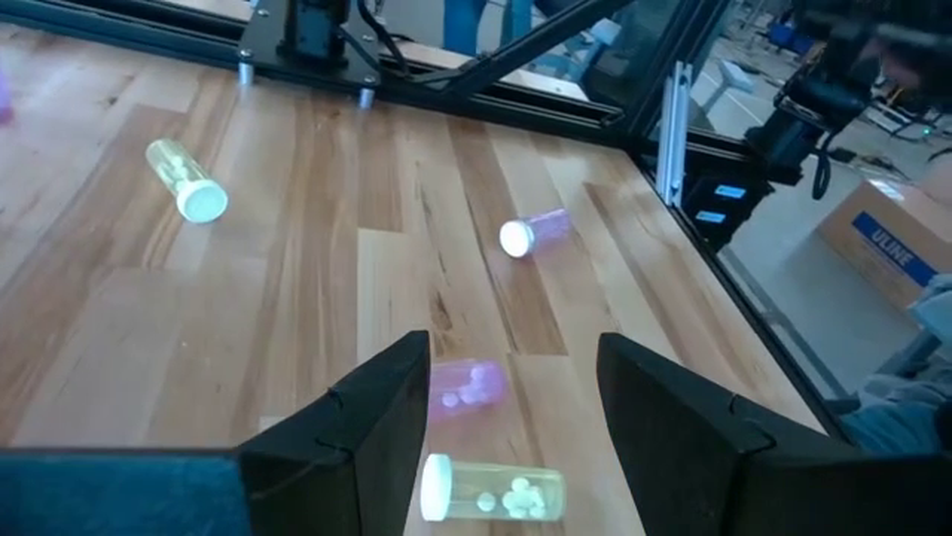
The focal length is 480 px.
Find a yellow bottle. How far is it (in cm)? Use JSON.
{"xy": [491, 489], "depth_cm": 21.3}
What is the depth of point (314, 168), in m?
0.364
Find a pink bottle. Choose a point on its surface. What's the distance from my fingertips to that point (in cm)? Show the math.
Where the fingertips would meet: pixel (523, 356), depth: about 11.0 cm
Pink bottle: pixel (469, 383), depth: about 24.4 cm
Ahead = object depth - fingertip depth = 24.4 - 11.0 = 13.4 cm
Right of the fingertips: about -1.5 cm
Down from the fingertips: about 3.7 cm
Distance = sqrt(ahead^2 + right^2 + down^2) = sqrt(13.4^2 + (-1.5)^2 + 3.7^2) = 14.0 cm
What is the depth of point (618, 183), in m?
0.501
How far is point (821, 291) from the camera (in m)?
2.255
